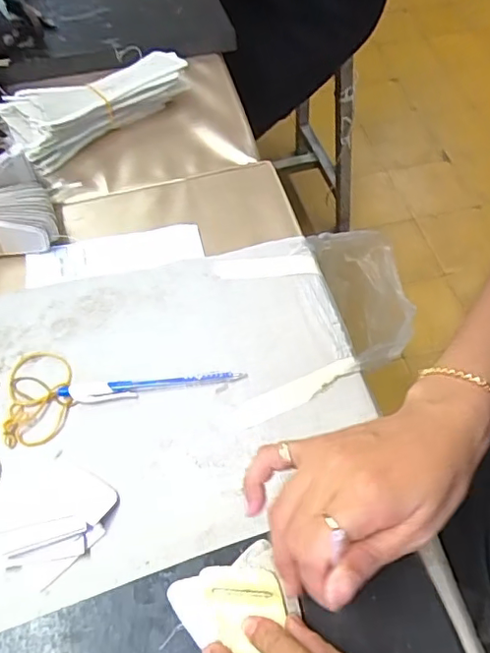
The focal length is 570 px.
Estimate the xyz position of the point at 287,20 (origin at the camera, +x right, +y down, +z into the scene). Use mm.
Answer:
(67, -470, 893)

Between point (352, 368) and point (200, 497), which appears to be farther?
point (352, 368)

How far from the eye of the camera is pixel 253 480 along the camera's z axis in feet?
1.020

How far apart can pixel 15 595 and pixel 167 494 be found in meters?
0.110

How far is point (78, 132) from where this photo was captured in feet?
1.853

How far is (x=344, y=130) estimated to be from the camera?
48.91 inches

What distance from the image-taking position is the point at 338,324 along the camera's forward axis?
0.456 metres

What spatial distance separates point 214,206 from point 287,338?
6.41 inches

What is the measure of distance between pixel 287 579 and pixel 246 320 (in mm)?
218

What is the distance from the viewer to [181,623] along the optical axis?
321 mm

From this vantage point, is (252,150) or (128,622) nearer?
(128,622)

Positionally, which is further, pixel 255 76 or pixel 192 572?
pixel 255 76

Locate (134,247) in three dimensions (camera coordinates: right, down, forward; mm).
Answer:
(-97, -69, 508)

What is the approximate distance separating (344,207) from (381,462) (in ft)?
4.028

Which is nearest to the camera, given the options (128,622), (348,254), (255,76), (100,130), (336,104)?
(128,622)

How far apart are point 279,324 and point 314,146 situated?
1.128 metres

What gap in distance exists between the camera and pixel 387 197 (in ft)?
5.031

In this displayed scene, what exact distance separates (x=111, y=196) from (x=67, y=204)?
41 mm

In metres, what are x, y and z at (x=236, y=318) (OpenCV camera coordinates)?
(-0.006, -0.006, 0.464)

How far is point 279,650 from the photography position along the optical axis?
10.47 inches

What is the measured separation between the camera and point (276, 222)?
53.2 cm

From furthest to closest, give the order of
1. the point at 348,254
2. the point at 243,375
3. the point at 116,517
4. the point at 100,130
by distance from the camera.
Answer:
the point at 348,254 > the point at 100,130 > the point at 243,375 > the point at 116,517

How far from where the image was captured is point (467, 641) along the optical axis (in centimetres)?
33.4
